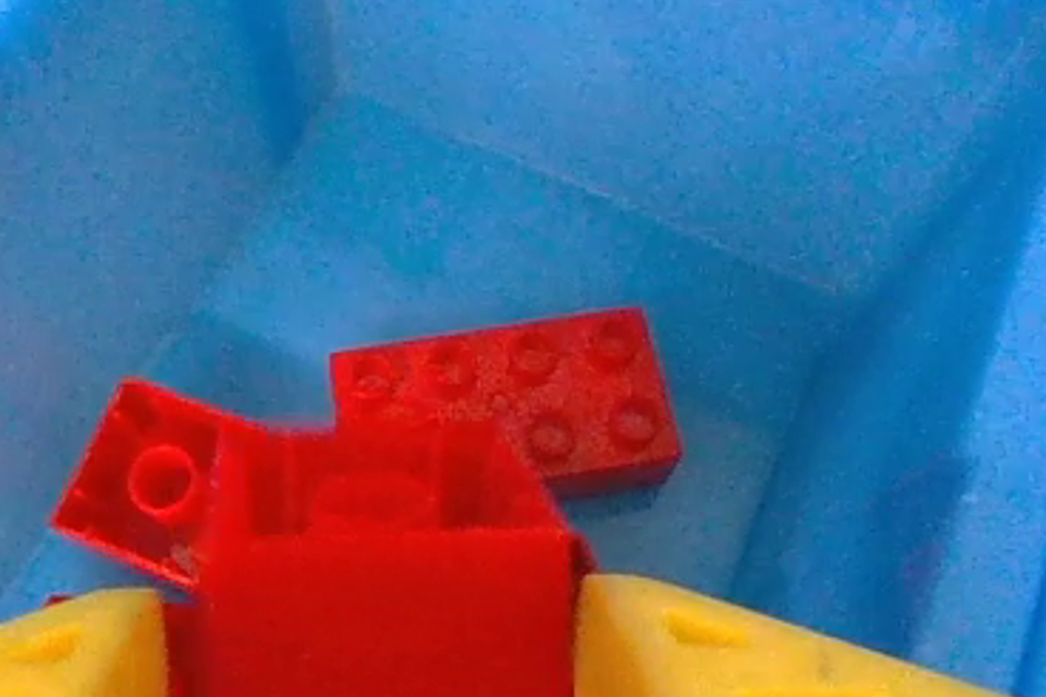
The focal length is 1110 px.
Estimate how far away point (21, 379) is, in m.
0.20
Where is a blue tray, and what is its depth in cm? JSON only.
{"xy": [430, 9], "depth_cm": 22.5}
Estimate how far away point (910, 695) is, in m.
0.07
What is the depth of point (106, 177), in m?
0.19
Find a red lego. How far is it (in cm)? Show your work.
Pixel: (387, 570)
Edge pixels: (203, 661), (569, 661)
Size in pixels = 569 - 203 = 366 px
True size ~ 3.0 cm
Distance from the camera = focal length * true size / size in pixels = 1110 * 3.0 / 366 = 9.1 cm
